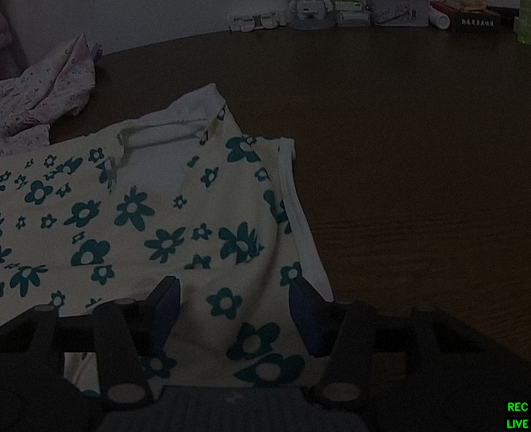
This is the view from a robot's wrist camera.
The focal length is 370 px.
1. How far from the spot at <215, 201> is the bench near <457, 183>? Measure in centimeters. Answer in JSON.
{"estimate_cm": 17.0}
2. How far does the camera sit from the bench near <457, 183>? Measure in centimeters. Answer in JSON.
{"estimate_cm": 23.8}
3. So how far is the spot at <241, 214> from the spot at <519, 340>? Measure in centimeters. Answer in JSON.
{"estimate_cm": 17.2}
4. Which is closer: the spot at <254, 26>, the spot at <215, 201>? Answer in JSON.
{"estimate": "spot at <215, 201>"}
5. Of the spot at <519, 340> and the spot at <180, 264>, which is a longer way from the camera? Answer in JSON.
{"estimate": "spot at <180, 264>"}
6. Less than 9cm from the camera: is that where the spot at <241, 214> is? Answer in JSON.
{"estimate": false}
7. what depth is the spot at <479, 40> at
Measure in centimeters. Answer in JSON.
{"estimate_cm": 47.5}
